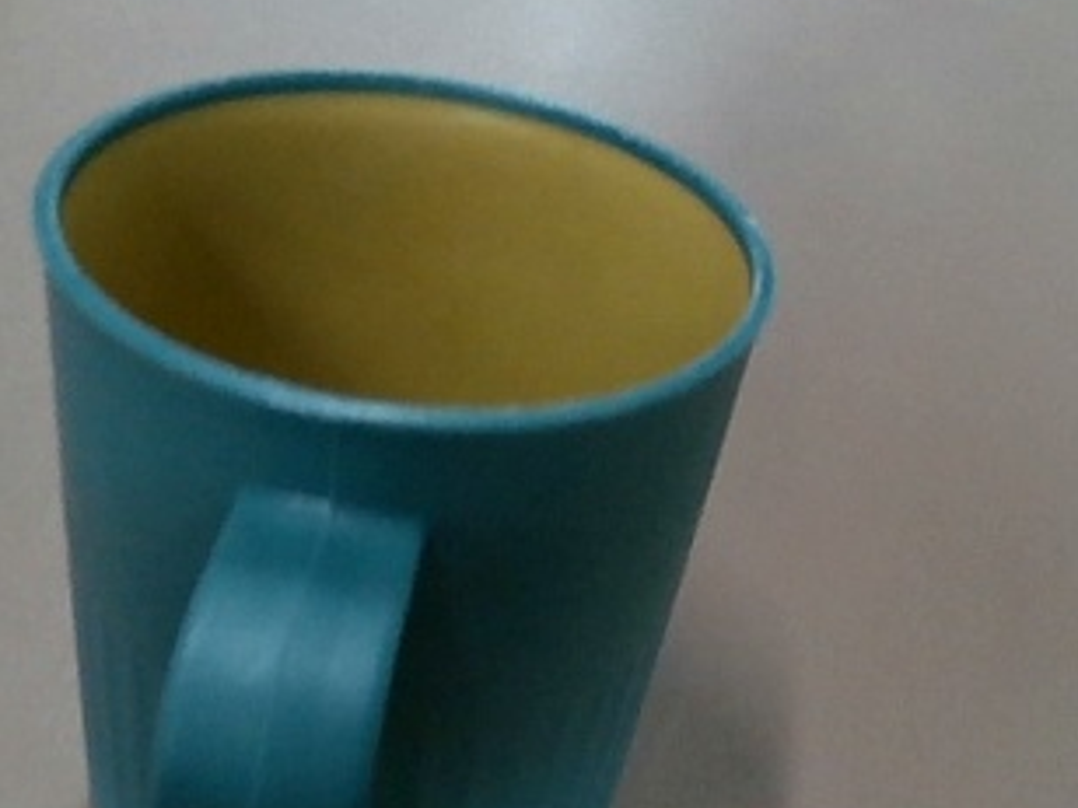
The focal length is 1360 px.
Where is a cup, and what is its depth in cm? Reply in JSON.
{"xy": [404, 337], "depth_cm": 19.7}
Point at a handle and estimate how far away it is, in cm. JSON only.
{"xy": [271, 708], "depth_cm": 10.9}
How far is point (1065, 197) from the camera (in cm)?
44.0
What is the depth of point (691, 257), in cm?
17.0
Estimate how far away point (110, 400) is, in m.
0.13
